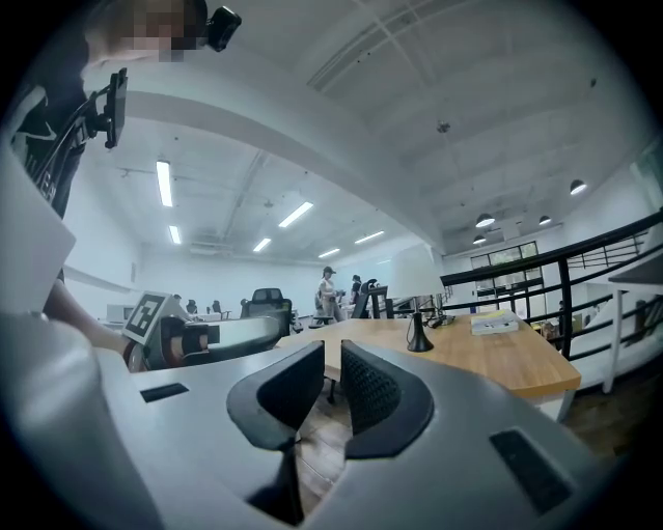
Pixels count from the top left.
Tell me the distance from the camera to the point at x=247, y=289.
(a) 5.8 metres
(b) 2.6 metres
Answer: a
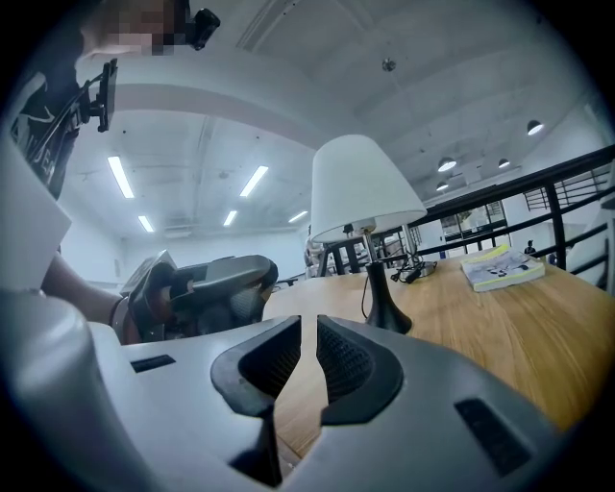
Tell me the distance from the camera to the lamp @ x=361, y=186.
(a) 0.1 metres
(b) 0.2 metres
Answer: b
